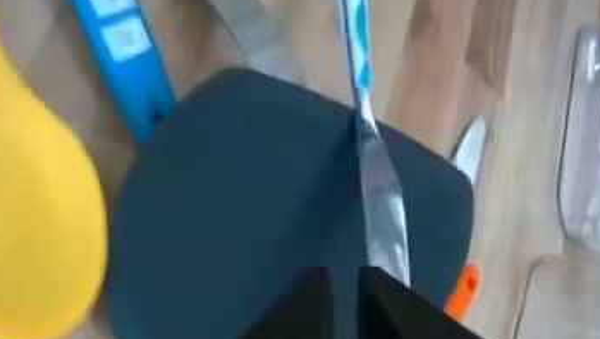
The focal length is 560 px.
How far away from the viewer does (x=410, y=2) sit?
25.7cm

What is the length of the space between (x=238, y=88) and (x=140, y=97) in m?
0.03

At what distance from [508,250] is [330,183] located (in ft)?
0.56

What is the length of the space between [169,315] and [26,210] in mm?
50

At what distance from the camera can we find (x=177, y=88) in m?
0.18

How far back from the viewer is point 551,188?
1.096 feet

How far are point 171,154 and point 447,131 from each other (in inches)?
6.36

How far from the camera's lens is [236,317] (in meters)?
0.17

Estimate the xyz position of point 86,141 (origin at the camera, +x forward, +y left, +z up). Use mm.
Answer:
(158, 61, 8)

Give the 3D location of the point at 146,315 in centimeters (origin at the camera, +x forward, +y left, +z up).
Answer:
(15.7, 4.4, -4.2)

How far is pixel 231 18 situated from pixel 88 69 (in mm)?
48

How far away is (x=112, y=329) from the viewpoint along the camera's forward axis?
15.7 centimetres

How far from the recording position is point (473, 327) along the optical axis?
0.28 metres

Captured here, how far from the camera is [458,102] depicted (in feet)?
0.91

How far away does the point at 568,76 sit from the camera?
1.169 ft

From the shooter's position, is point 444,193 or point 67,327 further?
point 444,193

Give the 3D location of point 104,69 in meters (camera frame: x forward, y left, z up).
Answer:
(0.154, 0.054, 0.027)

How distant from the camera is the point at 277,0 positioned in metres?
0.21

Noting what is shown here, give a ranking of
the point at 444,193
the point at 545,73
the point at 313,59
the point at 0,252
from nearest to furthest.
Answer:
the point at 0,252 → the point at 444,193 → the point at 313,59 → the point at 545,73

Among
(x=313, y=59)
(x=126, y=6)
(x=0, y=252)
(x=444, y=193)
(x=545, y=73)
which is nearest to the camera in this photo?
(x=0, y=252)

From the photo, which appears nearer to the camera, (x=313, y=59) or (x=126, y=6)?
(x=126, y=6)

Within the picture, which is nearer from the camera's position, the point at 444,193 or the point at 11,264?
the point at 11,264

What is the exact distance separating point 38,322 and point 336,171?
92 millimetres
